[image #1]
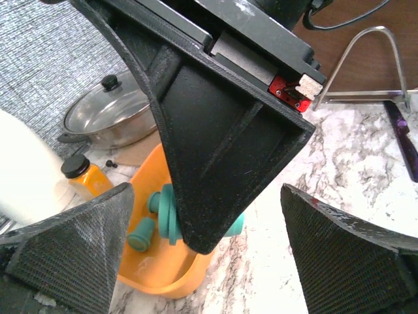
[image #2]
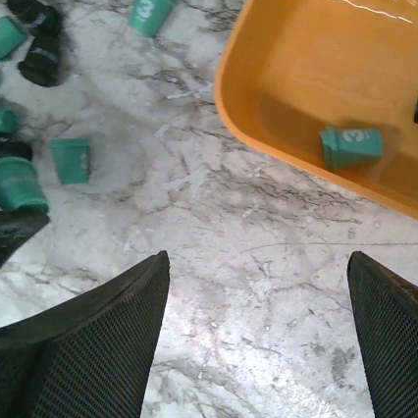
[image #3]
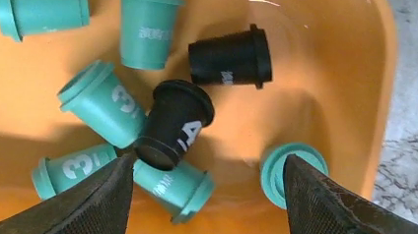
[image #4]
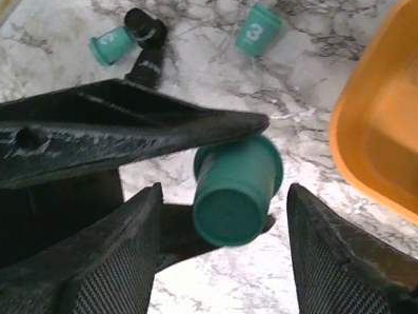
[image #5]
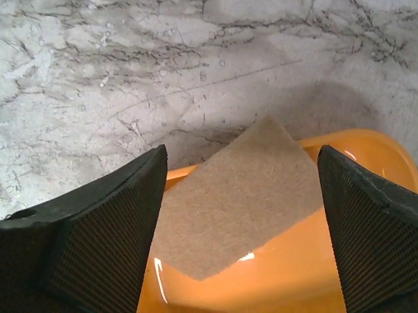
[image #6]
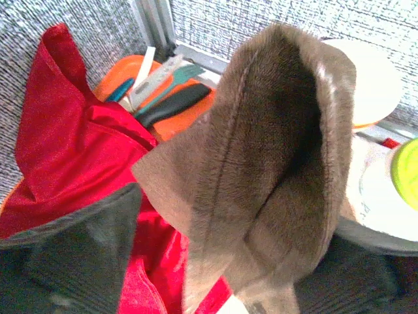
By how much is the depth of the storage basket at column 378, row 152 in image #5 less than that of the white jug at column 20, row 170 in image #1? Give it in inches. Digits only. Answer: 5.8
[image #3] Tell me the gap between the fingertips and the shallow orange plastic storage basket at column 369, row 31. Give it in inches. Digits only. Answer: 4.2
